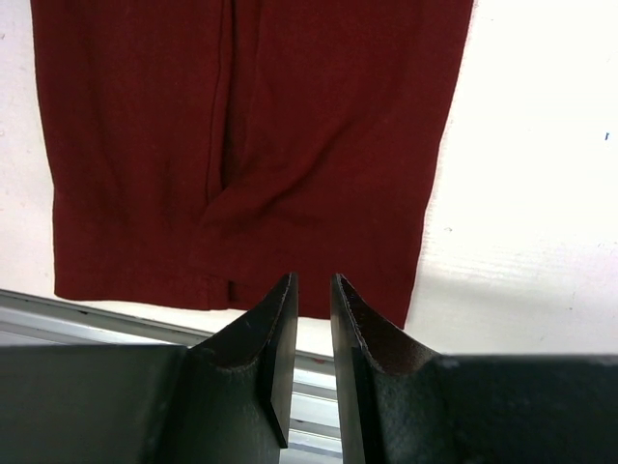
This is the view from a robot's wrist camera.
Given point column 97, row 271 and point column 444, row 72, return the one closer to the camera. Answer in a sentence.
Of point column 444, row 72 and point column 97, row 271, the one nearer the lens is point column 444, row 72.
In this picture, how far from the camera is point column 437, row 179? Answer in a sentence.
Seen from the camera, point column 437, row 179 lies at a depth of 21.6 centimetres.
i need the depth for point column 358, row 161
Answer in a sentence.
In camera coordinates, point column 358, row 161 has a depth of 21.1 centimetres.
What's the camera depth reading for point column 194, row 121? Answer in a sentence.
The distance between the lens and point column 194, row 121 is 21.5 centimetres.
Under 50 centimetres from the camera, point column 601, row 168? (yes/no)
Yes.
